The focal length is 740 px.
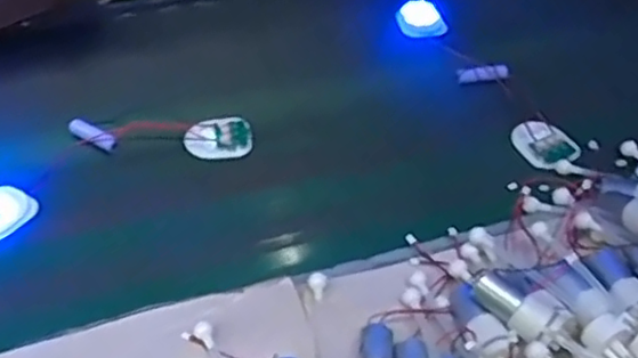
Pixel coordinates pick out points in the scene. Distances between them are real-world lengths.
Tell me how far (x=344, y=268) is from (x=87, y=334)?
192 mm

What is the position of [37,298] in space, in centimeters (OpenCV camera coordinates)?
(-23.7, 10.0, 62.5)

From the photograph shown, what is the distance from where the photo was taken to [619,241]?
56.3 cm

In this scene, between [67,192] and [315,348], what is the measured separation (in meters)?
0.270

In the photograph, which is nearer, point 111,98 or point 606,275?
point 606,275

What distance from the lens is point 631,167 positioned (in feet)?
2.137

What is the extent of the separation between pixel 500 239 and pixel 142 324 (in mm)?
279

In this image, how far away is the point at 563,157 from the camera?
0.657 meters

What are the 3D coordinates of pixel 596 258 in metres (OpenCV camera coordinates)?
(0.199, 0.057, 0.530)

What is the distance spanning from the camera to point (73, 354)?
51.0cm

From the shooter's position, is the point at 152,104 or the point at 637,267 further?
the point at 152,104

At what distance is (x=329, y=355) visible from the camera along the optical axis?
0.517 m

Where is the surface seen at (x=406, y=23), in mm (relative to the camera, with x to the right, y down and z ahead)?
(96, -169, 805)

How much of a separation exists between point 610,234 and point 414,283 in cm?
15.7

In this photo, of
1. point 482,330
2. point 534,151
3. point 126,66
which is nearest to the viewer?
point 482,330

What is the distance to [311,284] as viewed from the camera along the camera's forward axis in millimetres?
547

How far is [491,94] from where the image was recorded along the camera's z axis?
709mm

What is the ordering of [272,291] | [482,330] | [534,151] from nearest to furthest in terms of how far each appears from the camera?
1. [482,330]
2. [272,291]
3. [534,151]

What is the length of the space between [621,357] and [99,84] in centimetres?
53.1

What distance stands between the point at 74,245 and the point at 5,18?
0.262 metres

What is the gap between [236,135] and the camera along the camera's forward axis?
66.8 centimetres

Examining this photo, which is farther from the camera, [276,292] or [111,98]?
[111,98]

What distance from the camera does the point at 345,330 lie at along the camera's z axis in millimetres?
531
